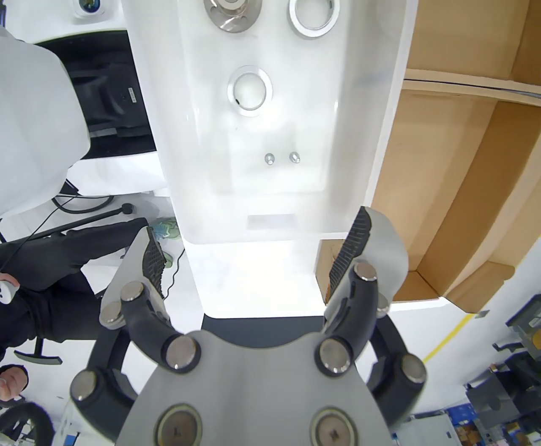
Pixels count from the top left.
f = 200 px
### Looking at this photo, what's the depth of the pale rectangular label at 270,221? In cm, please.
25.1 centimetres.

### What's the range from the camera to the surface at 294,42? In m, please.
Looks like 0.203 metres.

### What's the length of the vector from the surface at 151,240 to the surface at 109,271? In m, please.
About 1.554 metres apart.

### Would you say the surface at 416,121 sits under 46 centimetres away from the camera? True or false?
True

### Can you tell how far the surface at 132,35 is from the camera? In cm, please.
It's about 12.9 centimetres away.

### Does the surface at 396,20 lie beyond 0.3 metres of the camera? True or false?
False

